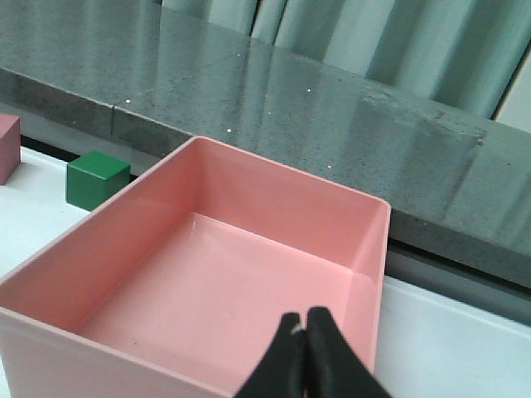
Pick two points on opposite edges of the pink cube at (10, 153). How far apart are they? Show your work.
True span: about 6.8 cm
Endpoints: (10, 115), (10, 175)
Span in the image = 175 - 115 = 60 px
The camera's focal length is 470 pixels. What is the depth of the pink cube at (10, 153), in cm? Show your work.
Depth = focal length * true span / span in the image = 470 * 6.8 / 60 = 53.3 cm
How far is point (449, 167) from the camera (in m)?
0.712
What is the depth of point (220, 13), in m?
1.096
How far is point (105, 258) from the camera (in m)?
0.399
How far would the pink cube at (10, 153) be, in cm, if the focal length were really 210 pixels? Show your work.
Depth = focal length * true span / span in the image = 210 * 6.8 / 60 = 23.8 cm
